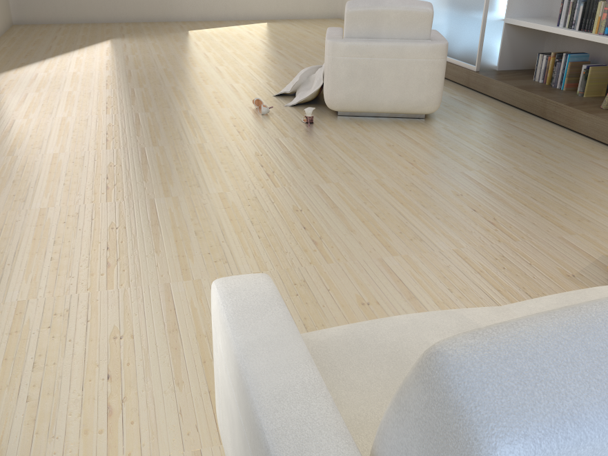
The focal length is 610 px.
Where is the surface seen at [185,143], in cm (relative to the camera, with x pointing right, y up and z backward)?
(-79, 57, -405)

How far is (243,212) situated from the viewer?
305 cm

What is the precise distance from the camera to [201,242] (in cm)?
273

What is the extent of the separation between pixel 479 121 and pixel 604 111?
0.84m

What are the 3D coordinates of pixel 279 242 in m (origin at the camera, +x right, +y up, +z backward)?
(-0.11, -0.07, -2.75)

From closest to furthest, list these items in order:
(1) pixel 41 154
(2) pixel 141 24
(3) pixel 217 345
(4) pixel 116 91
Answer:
1. (3) pixel 217 345
2. (1) pixel 41 154
3. (4) pixel 116 91
4. (2) pixel 141 24

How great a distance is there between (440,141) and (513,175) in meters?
0.71

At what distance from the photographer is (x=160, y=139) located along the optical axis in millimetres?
4114

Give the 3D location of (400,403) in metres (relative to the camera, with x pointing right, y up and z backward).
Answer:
(0.12, -0.22, -0.77)

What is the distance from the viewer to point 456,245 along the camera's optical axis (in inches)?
109

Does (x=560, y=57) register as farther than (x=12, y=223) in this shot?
Yes

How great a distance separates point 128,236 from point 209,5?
825cm

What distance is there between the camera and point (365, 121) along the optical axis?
4.65 m

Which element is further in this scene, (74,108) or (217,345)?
(74,108)

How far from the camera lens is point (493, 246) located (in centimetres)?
277

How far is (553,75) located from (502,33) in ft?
2.46

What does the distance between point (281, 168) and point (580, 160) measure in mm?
1883

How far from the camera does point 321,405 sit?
959 mm

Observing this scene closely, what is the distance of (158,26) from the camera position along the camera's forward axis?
943cm

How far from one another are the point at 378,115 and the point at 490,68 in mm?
1591

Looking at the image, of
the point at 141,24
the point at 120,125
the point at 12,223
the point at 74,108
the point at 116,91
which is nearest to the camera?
the point at 12,223

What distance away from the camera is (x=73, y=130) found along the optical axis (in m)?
4.28
